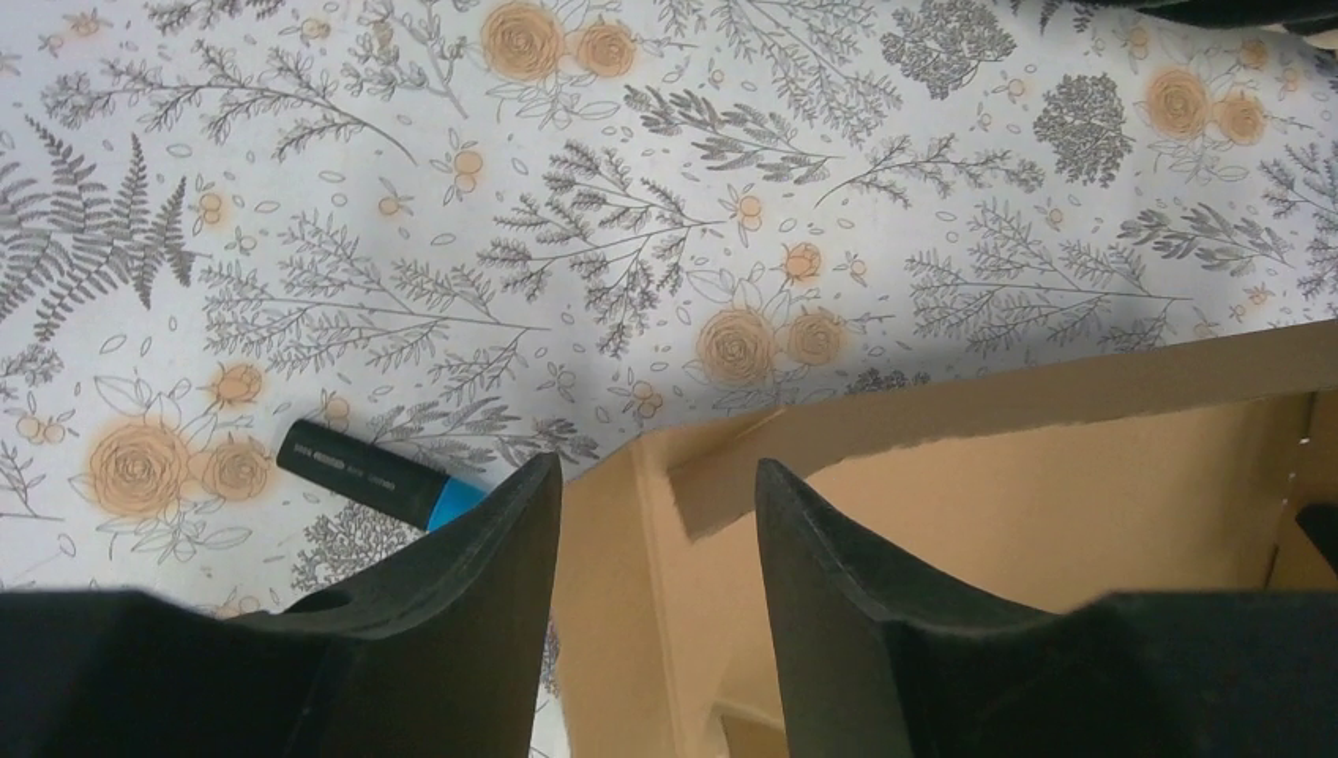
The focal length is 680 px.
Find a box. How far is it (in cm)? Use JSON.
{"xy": [1075, 480], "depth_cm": 32.7}
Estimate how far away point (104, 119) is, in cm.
30.1
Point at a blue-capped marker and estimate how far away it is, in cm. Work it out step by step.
Pixel: (370, 474)
Endpoints: (369, 506), (390, 452)
Apparent size = sqrt((390 - 369)^2 + (506 - 452)^2) = 58 px
Real size: about 2.5 cm
Distance from the camera = focal length * real size / apparent size = 680 * 2.5 / 58 = 29.3 cm
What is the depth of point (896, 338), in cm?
34.9
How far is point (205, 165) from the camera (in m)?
0.306
